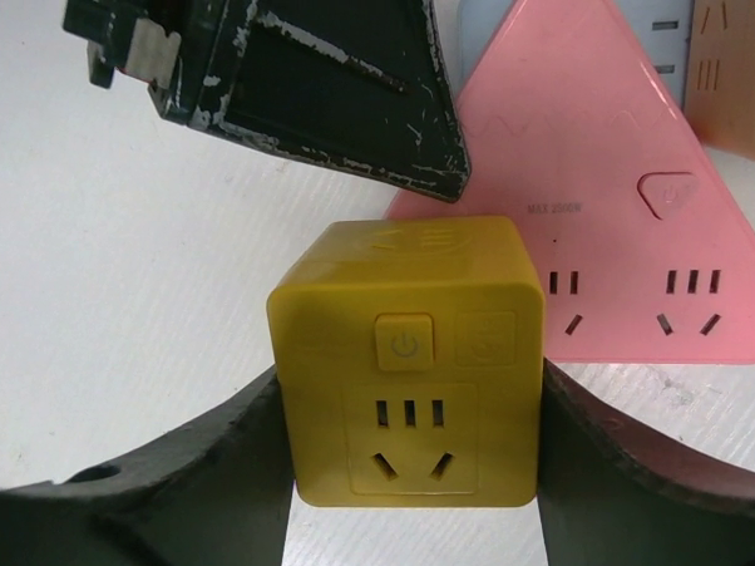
1. Should the camera pan left to bring the pink triangular socket to the centre of the shot?
No.
2. Which of the pink triangular socket or the yellow cube plug could be slid right, as the camera sees it, without getting any closer to the other?
The pink triangular socket.
3. Reading the image line by line, starting at the top like a page of text, which of the pink triangular socket or the yellow cube plug comes later?
The yellow cube plug.
